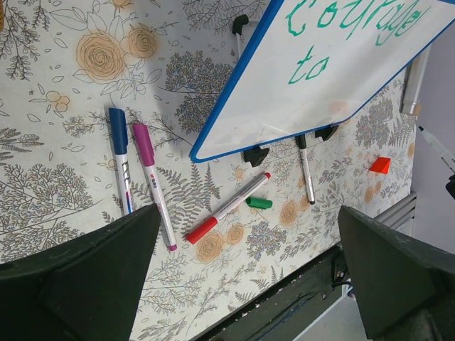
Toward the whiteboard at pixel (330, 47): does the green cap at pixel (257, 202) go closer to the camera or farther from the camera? closer
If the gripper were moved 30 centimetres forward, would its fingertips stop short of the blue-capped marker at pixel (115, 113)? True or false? False
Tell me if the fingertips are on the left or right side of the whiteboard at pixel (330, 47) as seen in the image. left
